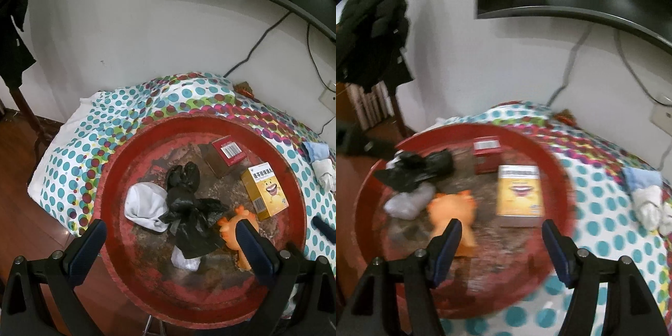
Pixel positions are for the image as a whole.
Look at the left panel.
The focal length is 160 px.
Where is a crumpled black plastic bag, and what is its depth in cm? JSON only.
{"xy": [190, 204], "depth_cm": 15.7}
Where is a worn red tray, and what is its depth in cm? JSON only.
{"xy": [281, 176], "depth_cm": 24.9}
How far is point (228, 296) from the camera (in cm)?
16.7
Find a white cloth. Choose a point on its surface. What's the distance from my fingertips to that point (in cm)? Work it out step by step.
Where the fingertips would meet: at (170, 217), depth ≈ 13.1 cm
White cloth: at (143, 207), depth ≈ 17.5 cm
Forward = object depth - fingertip depth = 17.5 - 13.1 = 4.4 cm
Right of the fingertips ≈ -3.0 cm
Down from the fingertips ≈ 0.1 cm
Total distance = sqrt(forward^2 + right^2 + down^2) = sqrt(4.4^2 + (-3.0)^2 + 0.1^2) = 5.3 cm
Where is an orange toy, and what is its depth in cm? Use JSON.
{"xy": [231, 232], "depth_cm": 17.8}
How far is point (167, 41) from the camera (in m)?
0.34
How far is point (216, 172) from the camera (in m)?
0.25
